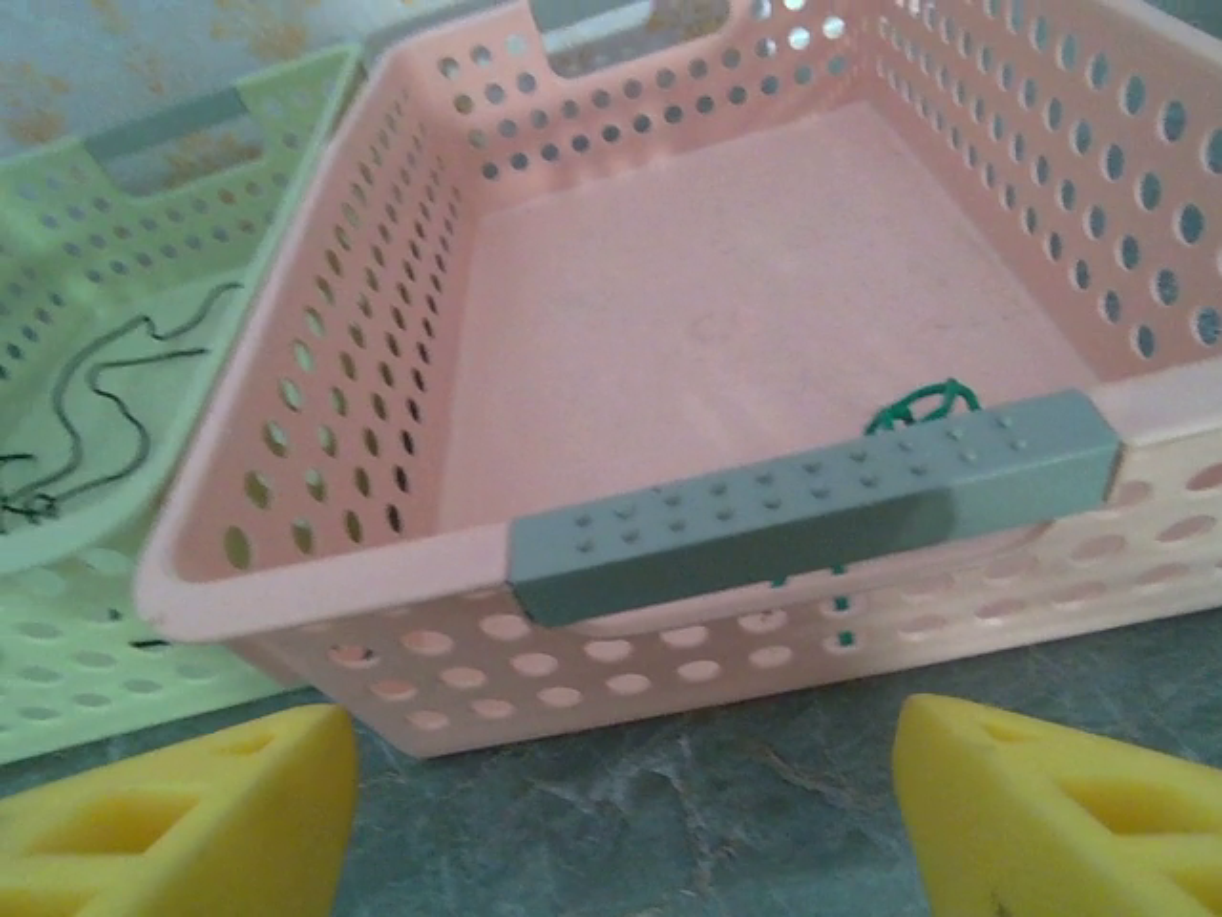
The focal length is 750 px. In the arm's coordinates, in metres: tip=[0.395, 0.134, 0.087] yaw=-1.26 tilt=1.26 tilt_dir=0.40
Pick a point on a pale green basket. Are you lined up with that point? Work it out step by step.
Pale green basket: at (142, 230)
Where the gripper would land if it went straight down: (724, 893)
Offset right in the image ≈ -0.252 m
Offset up in the image ≈ 0.300 m
Image right, in the arm's axes = (cos(yaw), sin(yaw)) = (cos(-1.26), sin(-1.26)) = (0.306, -0.952)
Image up, in the arm's axes = (-sin(yaw), cos(yaw)) = (0.952, 0.306)
Move = offset right × image right + offset up × image up = -0.252 × (0.306, -0.952) + 0.300 × (0.952, 0.306) = (0.208, 0.332) m
Target = tip + move = (0.395, 0.134) + (0.208, 0.332) = (0.603, 0.466) m
Length of the move = √(0.208² + 0.332²) = 0.392 m
Lined up (within 0.02 m)? 0.392 ≥ 0.02, so no
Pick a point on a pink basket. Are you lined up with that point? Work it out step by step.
Pink basket: at (554, 295)
Where the gripper would land if it went straight down: (724, 893)
Offset right in the image ≈ -0.043 m
Offset up in the image ≈ 0.211 m
Image right, in the arm's axes = (cos(yaw), sin(yaw)) = (cos(-1.26), sin(-1.26)) = (0.306, -0.952)
Image up, in the arm's axes = (-sin(yaw), cos(yaw)) = (0.952, 0.306)
Move = offset right × image right + offset up × image up = -0.043 × (0.306, -0.952) + 0.211 × (0.952, 0.306) = (0.188, 0.106) m
Target = tip + move = (0.395, 0.134) + (0.188, 0.106) = (0.583, 0.240) m
Length of the move = √(0.188² + 0.106²) = 0.216 m
Lined up (within 0.02 m)? 0.216 ≥ 0.02, so no
